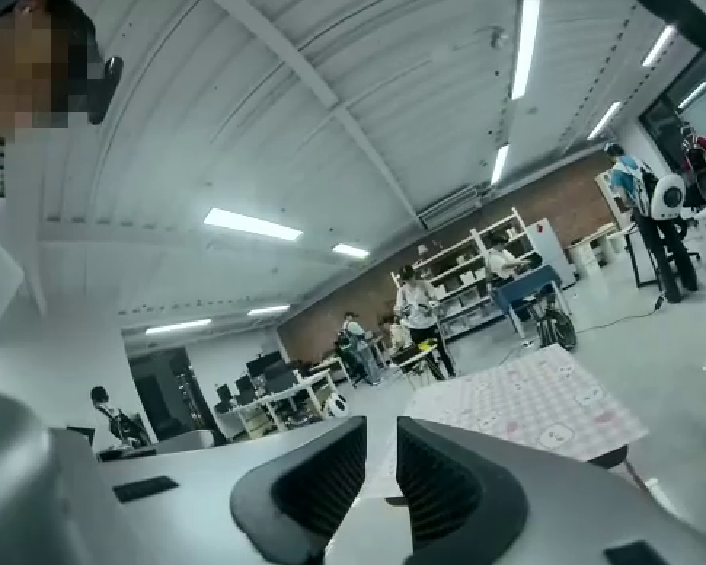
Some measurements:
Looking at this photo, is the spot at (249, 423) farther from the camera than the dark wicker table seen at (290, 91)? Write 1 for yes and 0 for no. The camera can't see the dark wicker table from here.
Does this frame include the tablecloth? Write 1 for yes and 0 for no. 1
